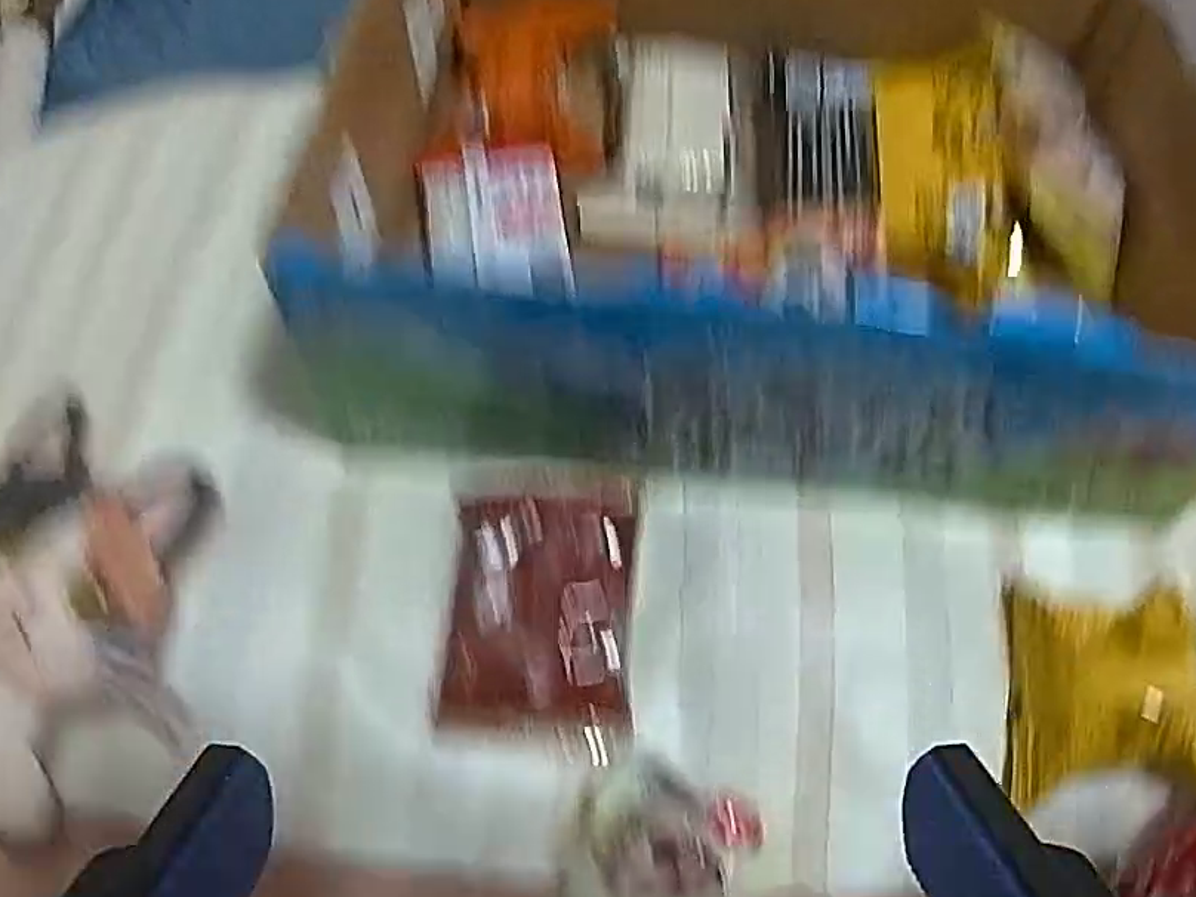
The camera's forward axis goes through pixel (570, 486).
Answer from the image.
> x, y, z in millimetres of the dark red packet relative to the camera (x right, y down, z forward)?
(-13, 34, 296)
